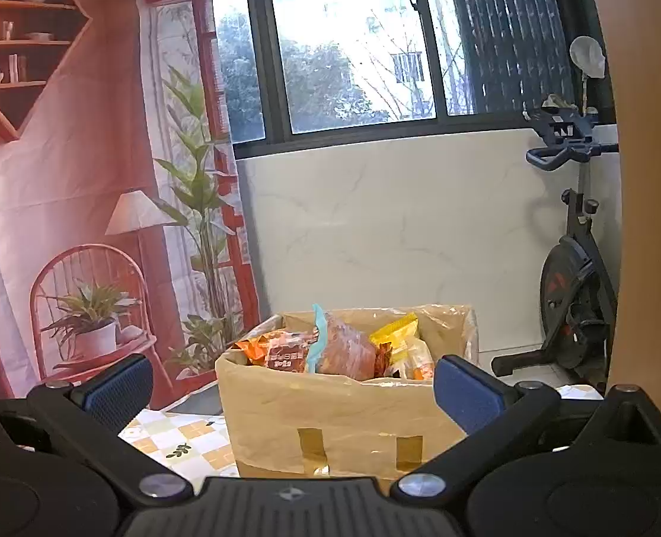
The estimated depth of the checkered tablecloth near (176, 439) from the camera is 72.3 cm.
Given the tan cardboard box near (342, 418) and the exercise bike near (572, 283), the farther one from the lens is the exercise bike.
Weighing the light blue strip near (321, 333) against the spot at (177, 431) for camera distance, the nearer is the light blue strip near (321, 333).
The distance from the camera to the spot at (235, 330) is 167.3 cm.
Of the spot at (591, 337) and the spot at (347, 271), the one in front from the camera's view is the spot at (591, 337).
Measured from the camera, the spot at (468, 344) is 49.4 cm away.
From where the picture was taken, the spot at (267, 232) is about 191.2 cm away.
